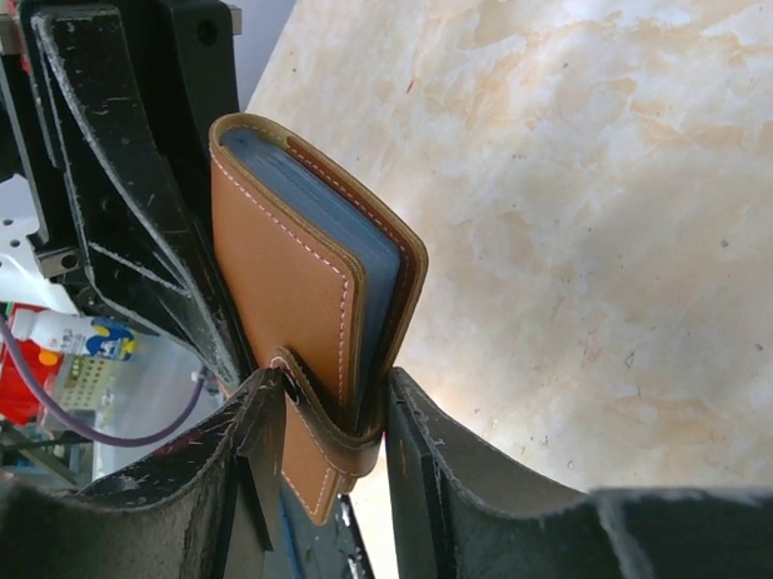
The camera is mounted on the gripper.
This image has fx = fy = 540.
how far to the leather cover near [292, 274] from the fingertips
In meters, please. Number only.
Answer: 0.036
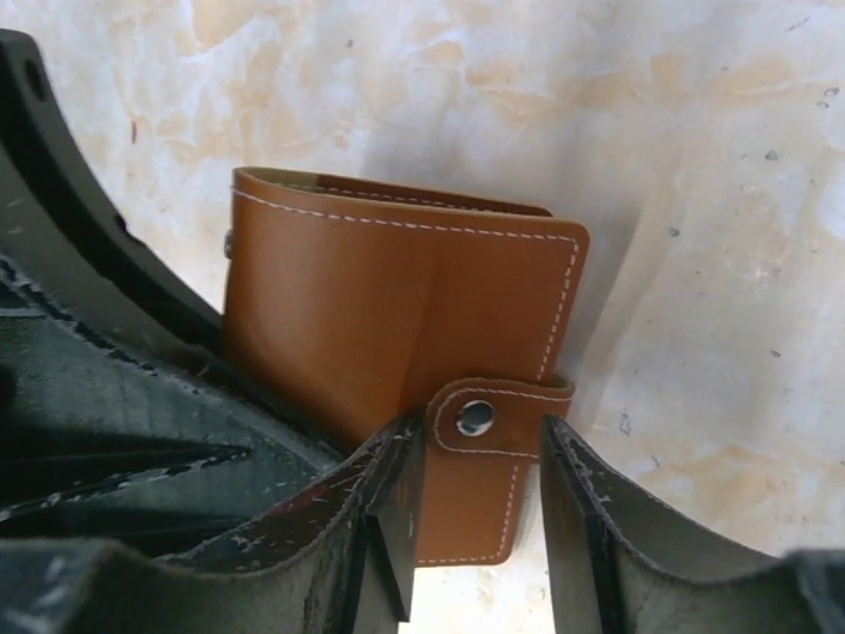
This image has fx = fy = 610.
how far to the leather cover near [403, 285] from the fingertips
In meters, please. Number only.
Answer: 0.042
